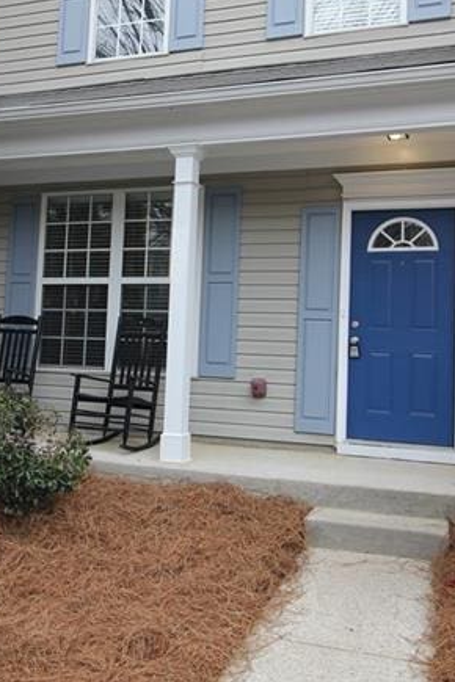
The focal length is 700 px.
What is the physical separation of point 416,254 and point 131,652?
3783 millimetres

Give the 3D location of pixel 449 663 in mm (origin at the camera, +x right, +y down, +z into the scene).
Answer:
(830, 1208, 2729)

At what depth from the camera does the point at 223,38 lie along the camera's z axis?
6038mm

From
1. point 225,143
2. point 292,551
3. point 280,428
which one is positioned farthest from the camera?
point 280,428

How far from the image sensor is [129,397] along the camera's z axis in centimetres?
542

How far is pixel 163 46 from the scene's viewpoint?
6212mm

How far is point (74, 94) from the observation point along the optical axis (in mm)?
5622

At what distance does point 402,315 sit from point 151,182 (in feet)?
8.18

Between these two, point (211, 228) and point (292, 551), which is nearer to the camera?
point (292, 551)

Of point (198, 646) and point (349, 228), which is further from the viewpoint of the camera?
point (349, 228)

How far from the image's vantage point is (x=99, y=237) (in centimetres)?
641

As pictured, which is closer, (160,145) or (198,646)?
(198,646)

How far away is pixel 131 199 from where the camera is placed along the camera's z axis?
20.8 feet

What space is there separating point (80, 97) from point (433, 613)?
4205 millimetres

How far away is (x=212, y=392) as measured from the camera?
5983 millimetres

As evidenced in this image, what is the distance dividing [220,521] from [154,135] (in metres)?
2.74

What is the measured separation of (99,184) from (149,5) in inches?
66.8

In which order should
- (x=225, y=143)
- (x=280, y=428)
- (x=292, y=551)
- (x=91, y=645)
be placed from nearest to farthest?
(x=91, y=645), (x=292, y=551), (x=225, y=143), (x=280, y=428)

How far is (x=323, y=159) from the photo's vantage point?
545 cm

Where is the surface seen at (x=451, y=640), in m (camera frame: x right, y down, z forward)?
(0.89, 1.19, 2.91)

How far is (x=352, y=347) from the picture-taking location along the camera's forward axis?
18.4ft

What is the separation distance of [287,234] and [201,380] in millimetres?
1426

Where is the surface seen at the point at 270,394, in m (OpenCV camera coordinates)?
(0.35, 0.43, 5.81)
